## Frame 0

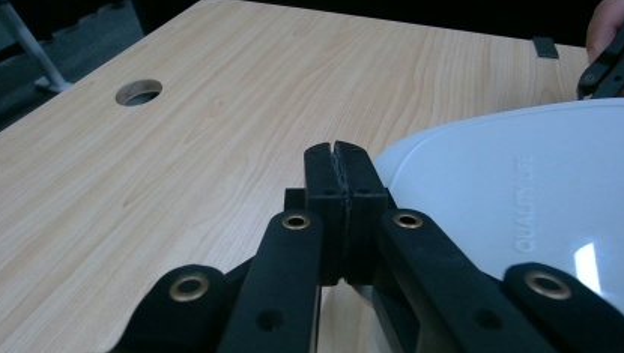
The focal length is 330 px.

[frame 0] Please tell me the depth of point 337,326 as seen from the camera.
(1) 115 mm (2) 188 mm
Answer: 2
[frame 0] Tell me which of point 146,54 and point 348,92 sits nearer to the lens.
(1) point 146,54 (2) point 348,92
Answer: 2
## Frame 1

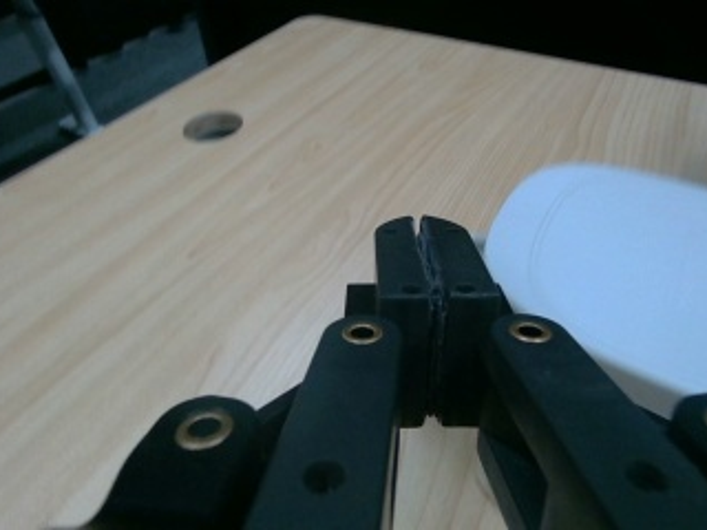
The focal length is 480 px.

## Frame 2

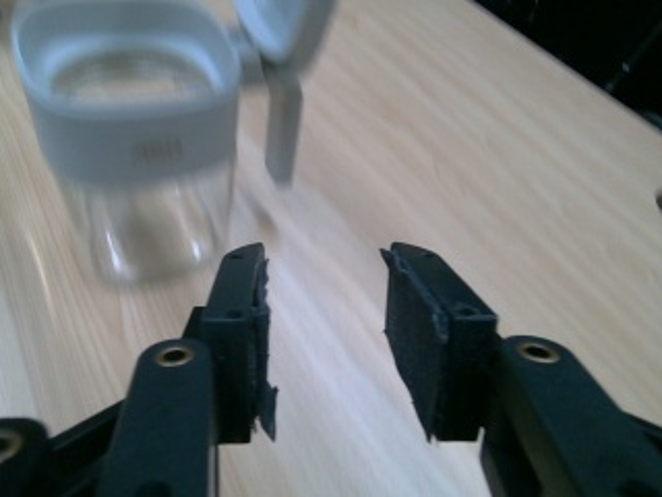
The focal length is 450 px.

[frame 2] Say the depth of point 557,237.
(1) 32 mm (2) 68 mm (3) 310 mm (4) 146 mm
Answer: 3
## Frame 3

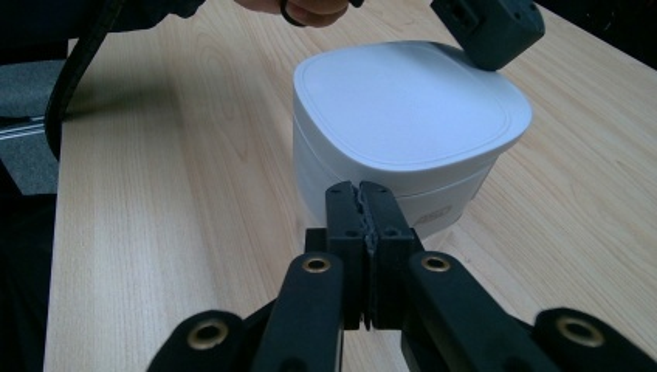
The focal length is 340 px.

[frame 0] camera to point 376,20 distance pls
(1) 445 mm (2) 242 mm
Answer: 1
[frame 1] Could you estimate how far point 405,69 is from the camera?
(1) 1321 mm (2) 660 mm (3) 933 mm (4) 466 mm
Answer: 4
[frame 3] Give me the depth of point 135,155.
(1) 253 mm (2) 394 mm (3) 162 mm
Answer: 1
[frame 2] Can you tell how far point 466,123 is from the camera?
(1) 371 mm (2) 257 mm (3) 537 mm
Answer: 1
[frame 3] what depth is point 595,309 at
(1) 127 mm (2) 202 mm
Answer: 2
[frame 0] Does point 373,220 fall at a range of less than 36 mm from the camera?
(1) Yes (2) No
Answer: 2
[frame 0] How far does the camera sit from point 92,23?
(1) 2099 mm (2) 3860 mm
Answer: 1
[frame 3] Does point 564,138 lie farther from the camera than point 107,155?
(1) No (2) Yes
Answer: 2
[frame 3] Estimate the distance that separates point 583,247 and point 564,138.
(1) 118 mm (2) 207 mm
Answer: 1
